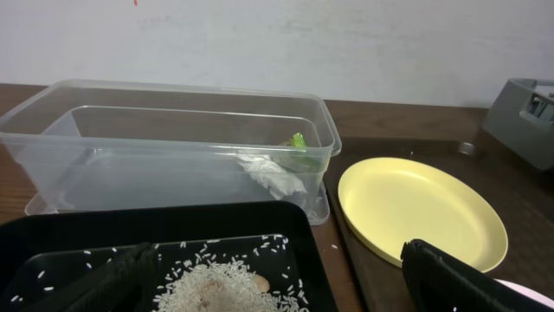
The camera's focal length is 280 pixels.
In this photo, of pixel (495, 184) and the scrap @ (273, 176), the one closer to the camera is the scrap @ (273, 176).
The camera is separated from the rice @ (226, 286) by 24 centimeters.
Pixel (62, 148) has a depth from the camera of 24 centimeters.
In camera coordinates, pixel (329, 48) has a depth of 55 centimeters.
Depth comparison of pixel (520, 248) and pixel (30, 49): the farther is pixel (30, 49).
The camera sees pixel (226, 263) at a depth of 26 centimeters.
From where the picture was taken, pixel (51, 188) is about 27 centimeters away.
